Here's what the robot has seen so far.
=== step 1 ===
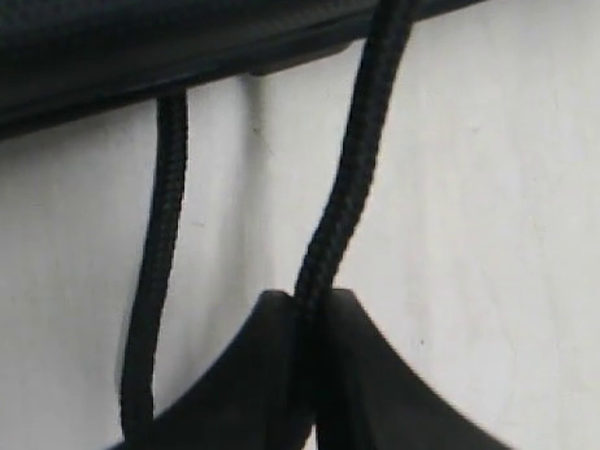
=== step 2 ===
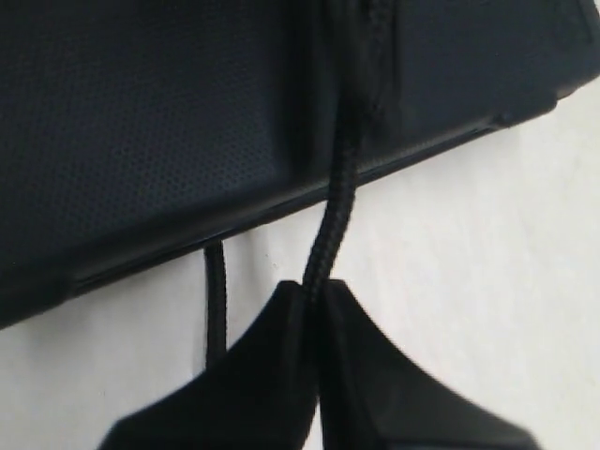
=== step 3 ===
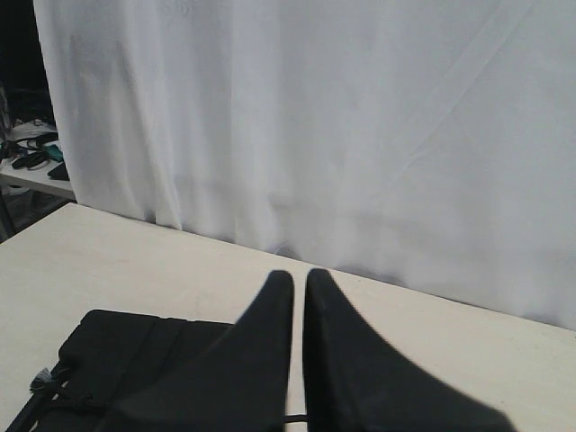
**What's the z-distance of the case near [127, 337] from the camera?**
572 mm

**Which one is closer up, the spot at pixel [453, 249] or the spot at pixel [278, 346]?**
The spot at pixel [278, 346]

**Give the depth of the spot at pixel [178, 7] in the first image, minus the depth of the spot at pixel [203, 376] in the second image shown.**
25 mm

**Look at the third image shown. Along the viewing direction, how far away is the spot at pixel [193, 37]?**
676 mm

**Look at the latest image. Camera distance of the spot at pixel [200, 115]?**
741 mm

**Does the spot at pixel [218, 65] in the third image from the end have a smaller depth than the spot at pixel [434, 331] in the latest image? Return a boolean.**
True

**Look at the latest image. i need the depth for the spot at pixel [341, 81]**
618 mm

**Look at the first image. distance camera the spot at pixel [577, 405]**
207 mm

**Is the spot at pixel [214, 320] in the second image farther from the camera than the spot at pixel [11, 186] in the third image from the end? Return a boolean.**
True

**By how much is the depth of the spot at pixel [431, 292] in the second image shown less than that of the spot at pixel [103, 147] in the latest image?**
644 mm

